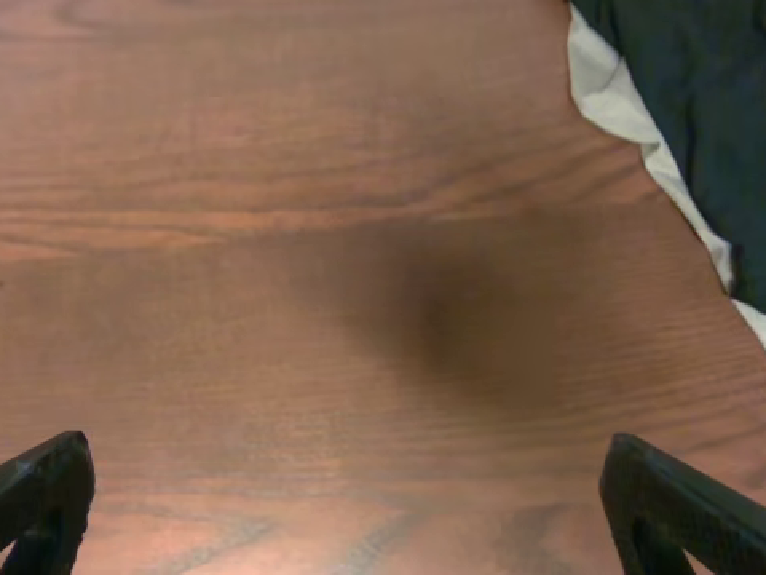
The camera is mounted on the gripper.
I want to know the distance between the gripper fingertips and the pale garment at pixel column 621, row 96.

The distance from the fingertips to the pale garment at pixel column 621, row 96 is 36.3 cm.

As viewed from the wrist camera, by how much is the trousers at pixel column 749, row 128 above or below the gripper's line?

For the arm to point straight at the trousers at pixel column 749, row 128, its up/down shift in the gripper's own frame is 2.7 cm up.

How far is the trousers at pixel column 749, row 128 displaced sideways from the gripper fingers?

In the left-right direction, the trousers at pixel column 749, row 128 are displaced from the claw by 25.3 cm to the right.

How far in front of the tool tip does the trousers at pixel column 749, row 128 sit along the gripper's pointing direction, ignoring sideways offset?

For the fingertips to be even with the trousers at pixel column 749, row 128, the arm must advance 26.5 cm.

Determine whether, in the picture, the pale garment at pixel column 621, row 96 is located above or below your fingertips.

The pale garment at pixel column 621, row 96 appears above the fingertips in the picture.

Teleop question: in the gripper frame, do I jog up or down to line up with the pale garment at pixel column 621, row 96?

In gripper coordinates, the vertical direction toward the pale garment at pixel column 621, row 96 is up.

